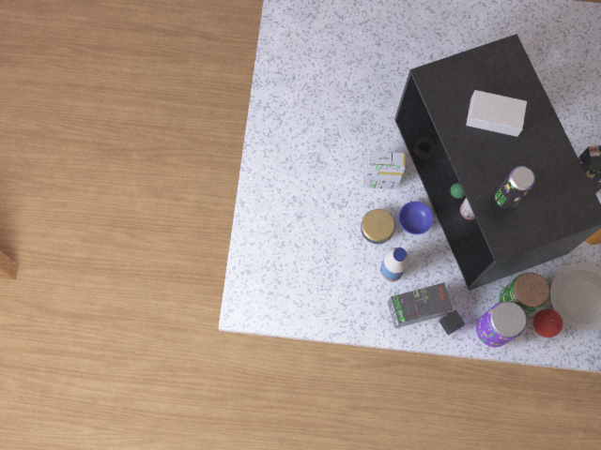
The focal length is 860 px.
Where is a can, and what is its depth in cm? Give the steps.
Location: (515, 187)
Edges: (505, 179), (524, 195)
Size in pixels = √((524 - 505)² + (195 - 179)²) = 25 px
True size ≈ 5.3 cm
Distance = focal length · true size / size in pixels = 860 · 5.3 / 25 = 182.3 cm
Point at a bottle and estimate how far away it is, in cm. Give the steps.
Location: (393, 264)
Edges: (383, 259), (404, 269)
Size in pixels = √((404 - 383)² + (269 - 259)²) = 23 px
True size ≈ 5.4 cm
Distance = focal length · true size / size in pixels = 860 · 5.4 / 23 = 201.9 cm
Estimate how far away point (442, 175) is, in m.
2.194
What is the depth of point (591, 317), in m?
2.099
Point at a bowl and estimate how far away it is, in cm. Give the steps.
Location: (415, 217)
Edges: (398, 217), (432, 217)
Size in pixels = 432 - 398 = 34 px
True size ≈ 8.5 cm
Distance = focal length · true size / size in pixels = 860 · 8.5 / 34 = 215.0 cm
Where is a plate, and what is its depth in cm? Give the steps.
Location: (578, 295)
Edges: (575, 263), (575, 327)
Size in pixels = 327 - 263 = 64 px
True size ≈ 15.8 cm
Distance = focal length · true size / size in pixels = 860 · 15.8 / 64 = 212.3 cm
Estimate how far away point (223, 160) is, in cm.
300.5
